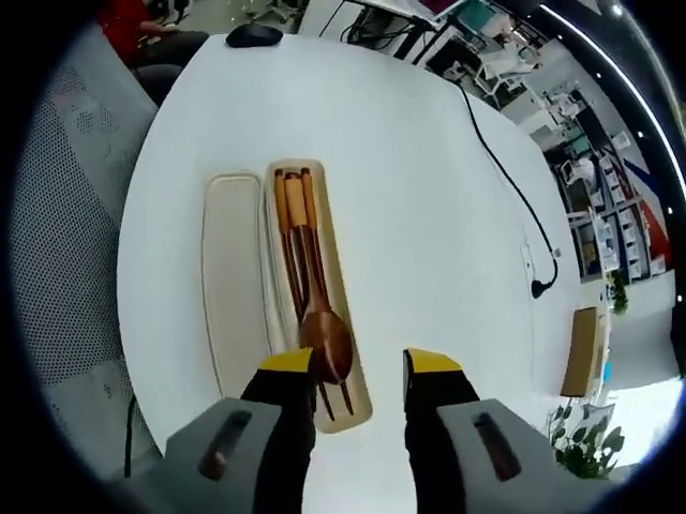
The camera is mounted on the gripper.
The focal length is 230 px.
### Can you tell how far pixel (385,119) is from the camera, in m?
0.282

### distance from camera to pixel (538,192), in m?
0.484

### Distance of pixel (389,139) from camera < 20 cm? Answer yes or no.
no

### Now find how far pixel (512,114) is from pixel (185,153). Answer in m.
3.856

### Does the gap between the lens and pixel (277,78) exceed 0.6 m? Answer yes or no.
no

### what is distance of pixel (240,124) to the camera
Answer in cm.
19.9

